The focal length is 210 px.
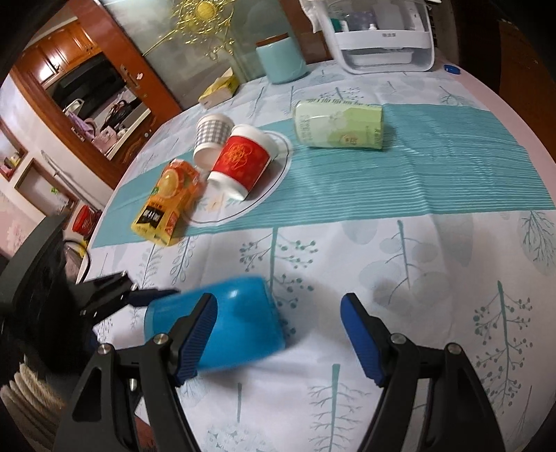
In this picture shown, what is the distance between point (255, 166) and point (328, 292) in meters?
0.16

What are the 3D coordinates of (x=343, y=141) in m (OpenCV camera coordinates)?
(0.076, -0.114, 0.222)

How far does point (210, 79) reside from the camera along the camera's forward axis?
0.59 metres

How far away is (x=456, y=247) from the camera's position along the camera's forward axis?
143 mm

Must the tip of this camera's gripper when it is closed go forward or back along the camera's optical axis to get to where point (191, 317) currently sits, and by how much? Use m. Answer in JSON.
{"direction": "back", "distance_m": 0.039}

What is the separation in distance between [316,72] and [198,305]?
592mm

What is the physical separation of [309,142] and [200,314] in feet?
0.76

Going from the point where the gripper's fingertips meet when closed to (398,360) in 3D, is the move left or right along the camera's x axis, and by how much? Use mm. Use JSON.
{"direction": "right", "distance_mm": 43}

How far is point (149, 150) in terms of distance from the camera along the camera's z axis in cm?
57.5

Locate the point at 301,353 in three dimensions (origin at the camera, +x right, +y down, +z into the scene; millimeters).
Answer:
(19, 92, 155)

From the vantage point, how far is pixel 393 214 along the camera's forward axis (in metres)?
0.18

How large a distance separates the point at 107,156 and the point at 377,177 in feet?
5.16

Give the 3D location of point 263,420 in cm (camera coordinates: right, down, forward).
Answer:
(-1.3, 15.4, 13.3)

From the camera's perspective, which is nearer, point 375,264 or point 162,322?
point 162,322

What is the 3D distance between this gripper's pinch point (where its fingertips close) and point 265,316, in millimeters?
17

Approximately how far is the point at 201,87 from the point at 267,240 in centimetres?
75.4

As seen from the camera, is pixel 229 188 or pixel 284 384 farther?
pixel 229 188

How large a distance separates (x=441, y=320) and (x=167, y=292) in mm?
239

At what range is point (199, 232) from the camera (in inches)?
10.57

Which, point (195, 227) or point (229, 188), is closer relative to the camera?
point (229, 188)

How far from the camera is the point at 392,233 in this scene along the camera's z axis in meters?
0.17

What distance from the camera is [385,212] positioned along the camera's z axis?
0.19 meters

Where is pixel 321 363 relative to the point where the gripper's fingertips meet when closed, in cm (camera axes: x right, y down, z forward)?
(3.3, 6.1, 1.6)

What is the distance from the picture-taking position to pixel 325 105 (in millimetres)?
206

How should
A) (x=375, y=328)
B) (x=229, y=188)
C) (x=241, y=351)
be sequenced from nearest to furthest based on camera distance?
(x=375, y=328) < (x=241, y=351) < (x=229, y=188)

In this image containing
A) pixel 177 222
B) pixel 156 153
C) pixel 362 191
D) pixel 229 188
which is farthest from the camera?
pixel 156 153

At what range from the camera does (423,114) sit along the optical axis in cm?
23.0
